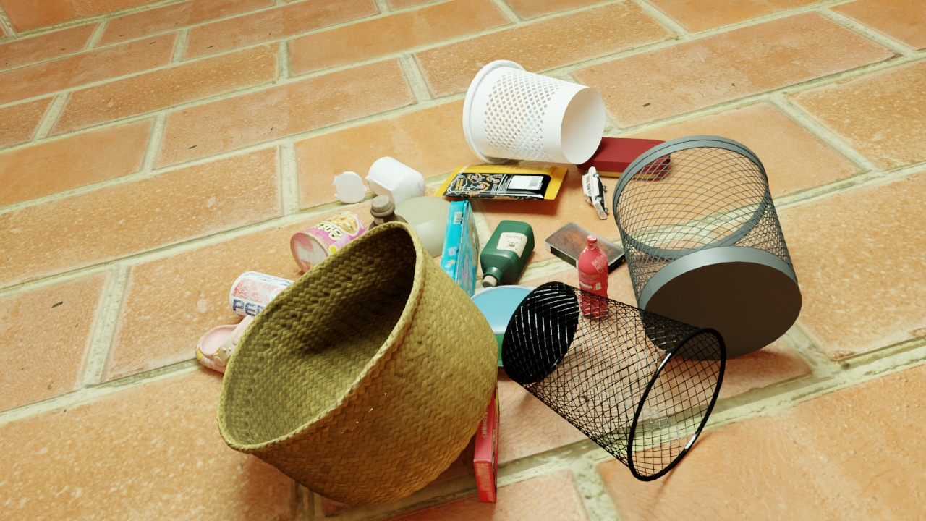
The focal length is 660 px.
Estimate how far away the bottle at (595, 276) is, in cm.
93.6
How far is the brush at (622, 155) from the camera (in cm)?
123.5
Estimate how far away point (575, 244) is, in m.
1.067
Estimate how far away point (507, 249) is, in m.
1.026
